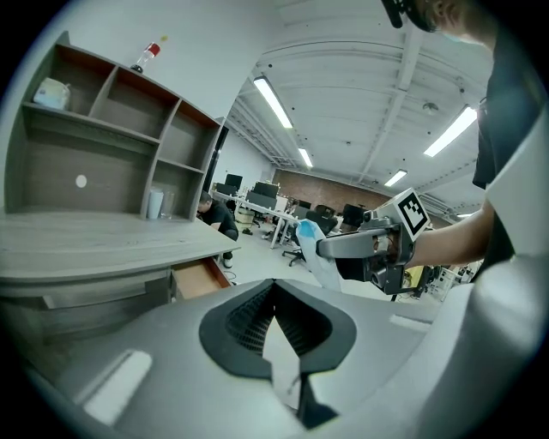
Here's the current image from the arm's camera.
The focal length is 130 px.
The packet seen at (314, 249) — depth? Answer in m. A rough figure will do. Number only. 0.17
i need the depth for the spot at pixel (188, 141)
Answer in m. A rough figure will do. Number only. 0.58
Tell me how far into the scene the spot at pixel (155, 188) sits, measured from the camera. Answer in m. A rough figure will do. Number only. 0.51
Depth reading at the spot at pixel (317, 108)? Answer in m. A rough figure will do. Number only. 1.97
